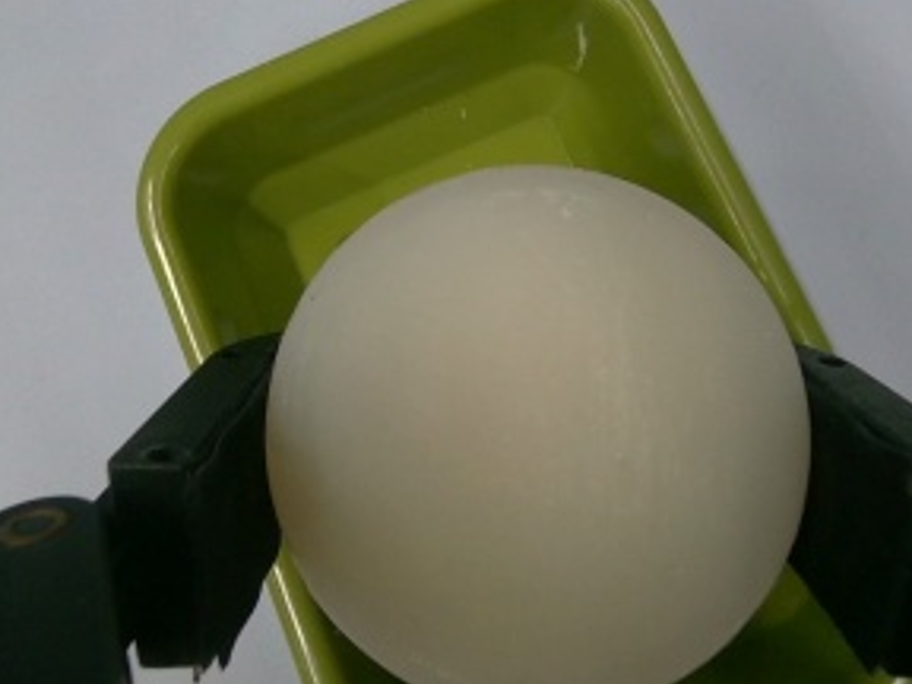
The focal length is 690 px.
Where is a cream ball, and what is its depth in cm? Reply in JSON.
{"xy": [539, 403], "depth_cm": 6.5}
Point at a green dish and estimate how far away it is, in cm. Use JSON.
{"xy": [520, 68], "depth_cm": 12.8}
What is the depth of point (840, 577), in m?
0.076
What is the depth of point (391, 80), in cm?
12.0
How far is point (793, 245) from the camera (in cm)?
14.0
